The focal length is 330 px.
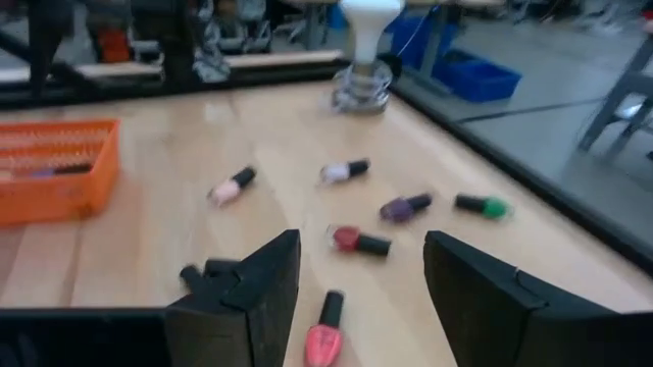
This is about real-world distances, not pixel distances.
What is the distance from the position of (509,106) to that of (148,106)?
2948 mm

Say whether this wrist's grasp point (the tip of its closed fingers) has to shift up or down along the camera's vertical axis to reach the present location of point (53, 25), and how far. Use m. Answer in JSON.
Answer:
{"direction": "up", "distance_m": 0.151}

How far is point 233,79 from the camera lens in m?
0.59

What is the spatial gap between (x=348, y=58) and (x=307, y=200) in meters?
0.47

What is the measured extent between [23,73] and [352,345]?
690 mm

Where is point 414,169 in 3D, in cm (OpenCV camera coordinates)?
(11.4, -1.9, 43.6)

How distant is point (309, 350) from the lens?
22.5 cm

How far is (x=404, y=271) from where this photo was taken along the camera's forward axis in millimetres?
301

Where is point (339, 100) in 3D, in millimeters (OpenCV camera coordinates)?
(18, -142, 561)

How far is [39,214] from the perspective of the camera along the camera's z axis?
1.016ft

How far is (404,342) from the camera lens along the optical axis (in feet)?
0.81

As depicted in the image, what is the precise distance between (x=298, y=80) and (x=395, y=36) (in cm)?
292.5

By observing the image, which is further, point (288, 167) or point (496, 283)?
point (288, 167)

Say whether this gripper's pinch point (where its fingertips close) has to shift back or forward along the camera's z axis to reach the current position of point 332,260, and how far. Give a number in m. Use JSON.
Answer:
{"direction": "forward", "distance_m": 0.196}

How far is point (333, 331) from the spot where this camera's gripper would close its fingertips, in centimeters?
15.3

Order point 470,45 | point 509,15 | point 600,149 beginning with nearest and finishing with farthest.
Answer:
1. point 600,149
2. point 470,45
3. point 509,15

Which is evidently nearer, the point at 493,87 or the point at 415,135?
the point at 415,135

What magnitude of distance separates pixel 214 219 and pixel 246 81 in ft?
1.14

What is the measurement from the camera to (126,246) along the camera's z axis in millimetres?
300

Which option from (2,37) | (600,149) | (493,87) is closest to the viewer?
(2,37)

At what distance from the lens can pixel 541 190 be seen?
40.0cm

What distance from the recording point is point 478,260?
80mm

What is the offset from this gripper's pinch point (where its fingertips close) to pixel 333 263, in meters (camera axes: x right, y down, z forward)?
(-0.006, 0.055, 0.194)

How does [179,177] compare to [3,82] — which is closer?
[179,177]

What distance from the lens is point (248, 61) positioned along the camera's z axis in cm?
67.6

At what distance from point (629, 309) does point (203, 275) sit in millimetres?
368

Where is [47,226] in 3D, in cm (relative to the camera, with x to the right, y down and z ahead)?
(-26.8, 4.1, 31.1)
